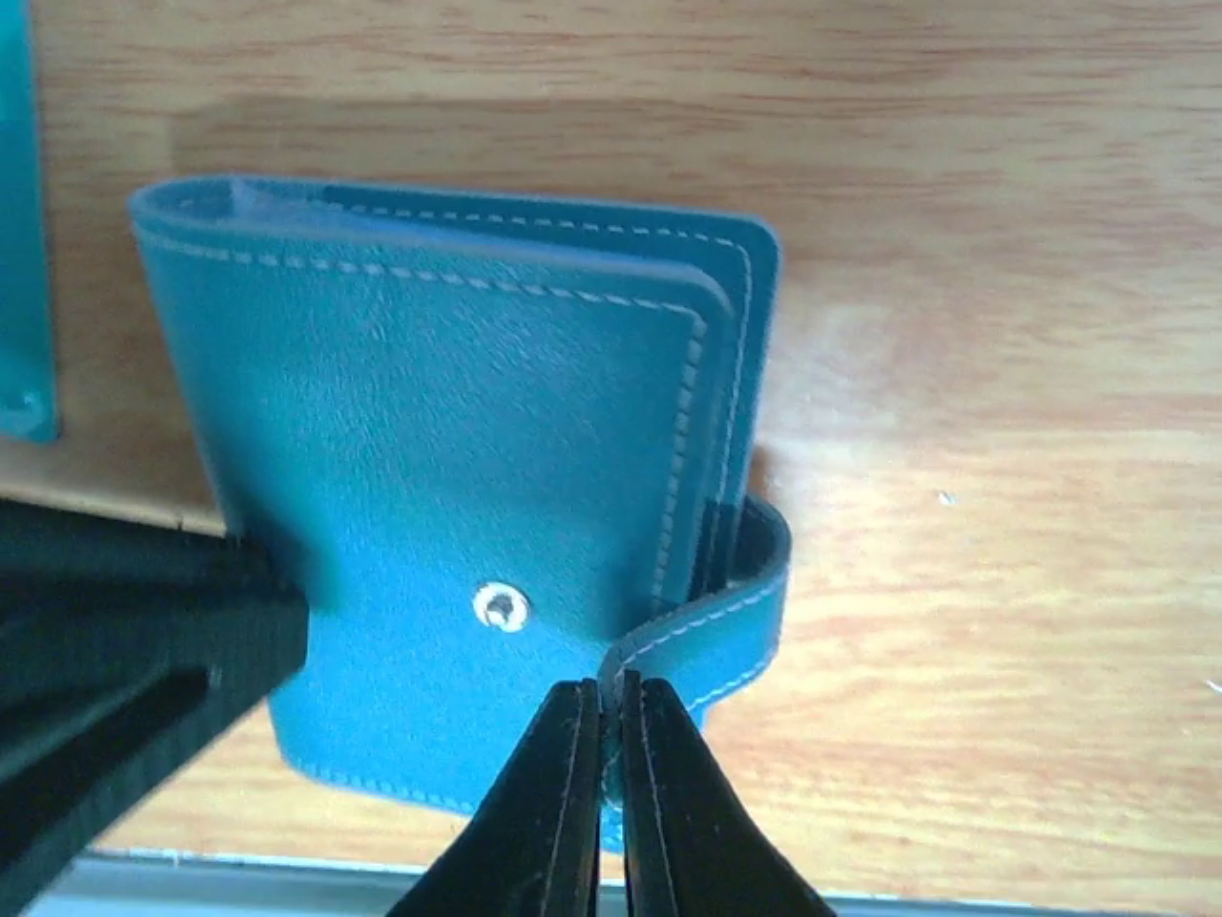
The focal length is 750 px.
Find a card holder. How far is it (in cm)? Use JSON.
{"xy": [472, 405], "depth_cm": 9.1}
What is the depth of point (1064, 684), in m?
0.137
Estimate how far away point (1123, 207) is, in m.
0.093
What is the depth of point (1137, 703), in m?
0.139
